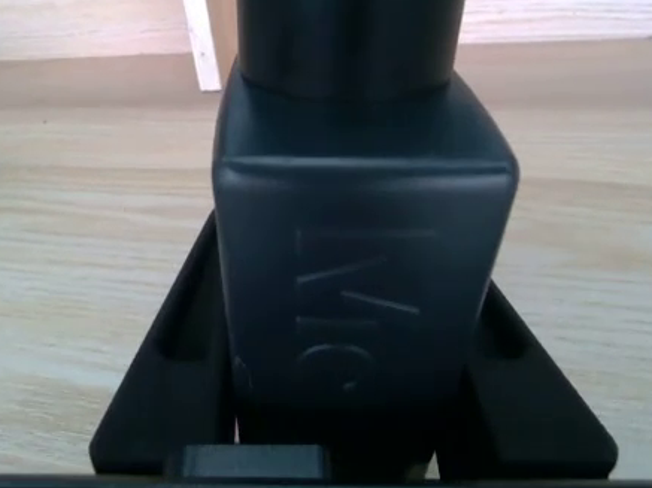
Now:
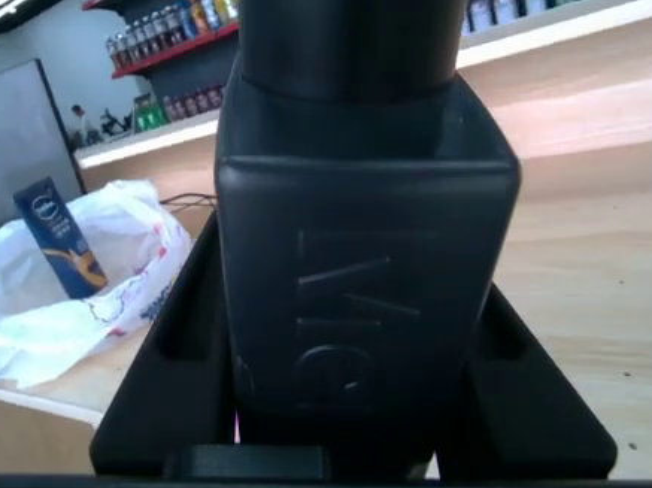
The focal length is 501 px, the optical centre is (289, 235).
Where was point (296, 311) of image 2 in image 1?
on the gripper
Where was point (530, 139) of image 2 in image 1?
hidden
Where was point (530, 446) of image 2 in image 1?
on the gripper
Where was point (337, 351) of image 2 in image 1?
on the gripper
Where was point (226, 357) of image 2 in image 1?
on the gripper
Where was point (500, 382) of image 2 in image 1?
on the gripper
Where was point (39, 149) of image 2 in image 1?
out of view
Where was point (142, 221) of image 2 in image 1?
out of view
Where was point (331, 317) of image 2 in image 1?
on the gripper
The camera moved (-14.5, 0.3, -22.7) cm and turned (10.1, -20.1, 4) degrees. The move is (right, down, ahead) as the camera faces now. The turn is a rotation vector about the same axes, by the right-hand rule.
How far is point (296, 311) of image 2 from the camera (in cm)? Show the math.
Same point in image 1: it moves with the camera, so can't triangulate
Estimated depth ≈ 6.7 cm
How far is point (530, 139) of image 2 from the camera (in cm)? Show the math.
Same point in image 1: hidden, so can't triangulate
Estimated depth ≈ 59.8 cm
